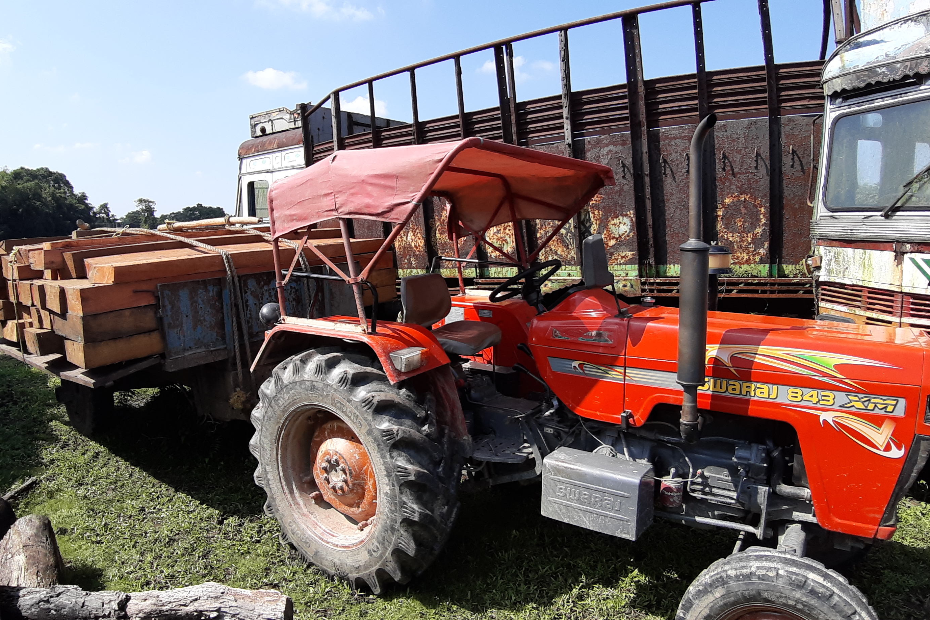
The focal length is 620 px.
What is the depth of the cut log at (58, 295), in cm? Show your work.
Opposite edges: (57, 280), (57, 313)
Actual size ≈ 19.8 cm
Size in the image = 313 − 280 = 33 px
Depth = focal length × actual size ÷ size in the image = 620 × 19.8 ÷ 33 = 372.0 cm
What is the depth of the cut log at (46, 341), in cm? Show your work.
Opposite edges: (25, 341), (64, 341)
Actual size ≈ 25.1 cm
Size in the image = 64 − 25 = 39 px
Depth = focal length × actual size ÷ size in the image = 620 × 25.1 ÷ 39 = 399.0 cm
